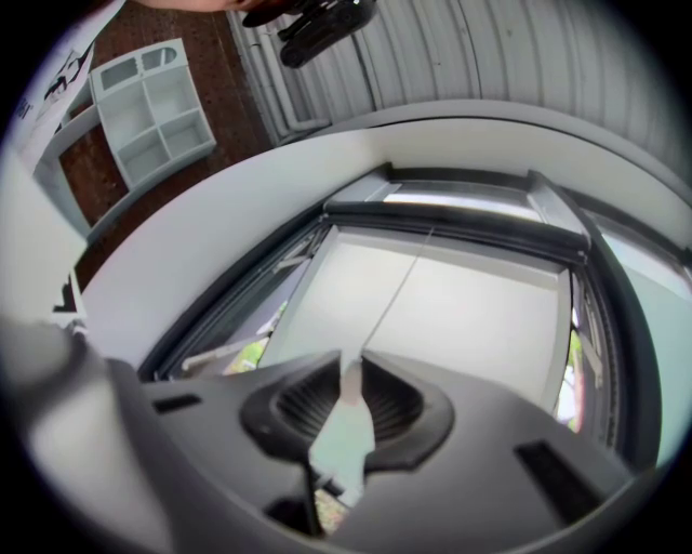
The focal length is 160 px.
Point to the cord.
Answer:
(394, 298)

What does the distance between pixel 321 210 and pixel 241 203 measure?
0.299 metres

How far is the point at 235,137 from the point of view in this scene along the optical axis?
3.470 ft

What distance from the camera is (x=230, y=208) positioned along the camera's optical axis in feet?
1.283

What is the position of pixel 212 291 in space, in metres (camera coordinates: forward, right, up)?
(0.381, -0.390, -0.056)

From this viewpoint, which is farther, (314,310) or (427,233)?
(314,310)

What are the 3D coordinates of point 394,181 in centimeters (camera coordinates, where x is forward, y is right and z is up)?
(103.5, 31.3, 63.7)

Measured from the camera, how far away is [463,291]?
1.258ft

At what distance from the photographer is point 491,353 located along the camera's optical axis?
11.35 inches

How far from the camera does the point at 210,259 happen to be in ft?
1.243

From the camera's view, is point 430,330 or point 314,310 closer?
point 430,330

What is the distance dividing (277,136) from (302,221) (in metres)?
1.382

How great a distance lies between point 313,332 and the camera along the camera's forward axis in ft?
1.675

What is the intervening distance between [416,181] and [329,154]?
0.629 metres

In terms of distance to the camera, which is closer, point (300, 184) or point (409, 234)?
point (409, 234)

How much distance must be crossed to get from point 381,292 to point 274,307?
39.7cm

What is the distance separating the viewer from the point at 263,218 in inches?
19.12

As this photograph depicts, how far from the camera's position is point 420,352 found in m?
0.365
